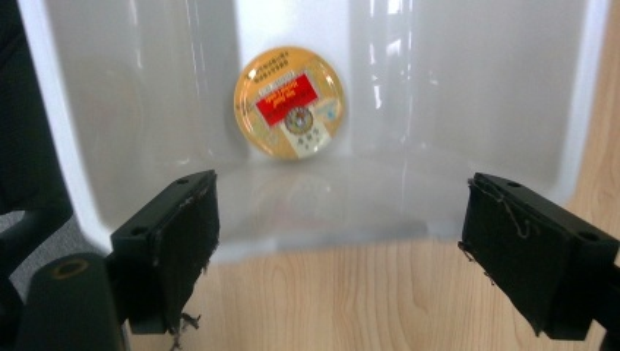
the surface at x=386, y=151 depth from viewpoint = 9 in.
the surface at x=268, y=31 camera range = 9 in.
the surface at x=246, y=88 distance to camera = 8 in.
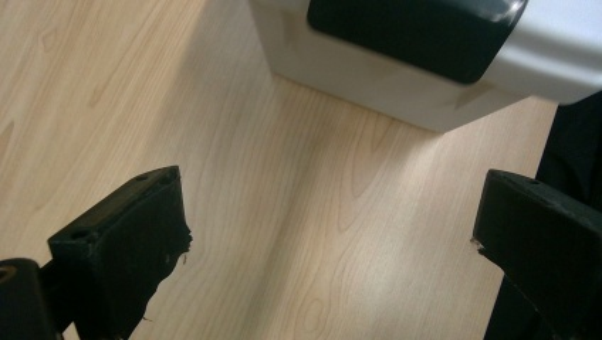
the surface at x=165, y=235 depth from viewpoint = 3 in.
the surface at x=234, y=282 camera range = 9 in.
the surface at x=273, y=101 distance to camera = 10 in.
